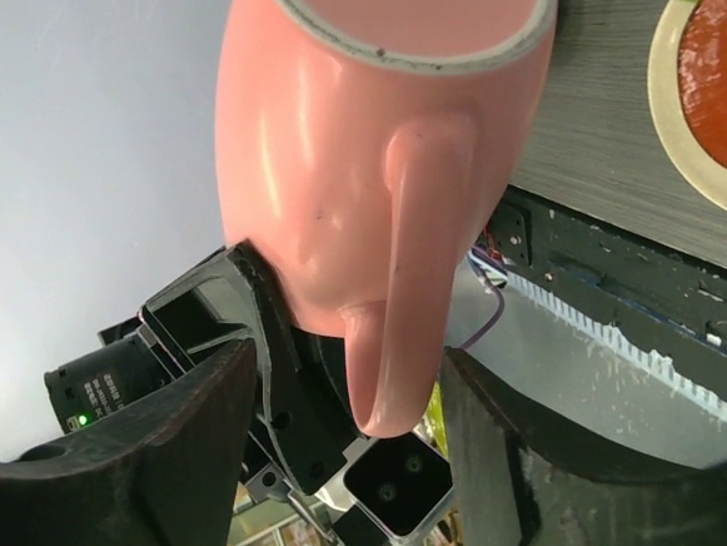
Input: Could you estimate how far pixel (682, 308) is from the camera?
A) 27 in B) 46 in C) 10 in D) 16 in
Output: D) 16 in
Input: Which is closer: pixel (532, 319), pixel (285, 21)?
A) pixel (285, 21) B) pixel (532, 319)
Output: A) pixel (285, 21)
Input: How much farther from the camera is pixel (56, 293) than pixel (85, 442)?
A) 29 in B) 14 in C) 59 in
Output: A) 29 in
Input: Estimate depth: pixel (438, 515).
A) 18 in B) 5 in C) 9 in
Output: C) 9 in
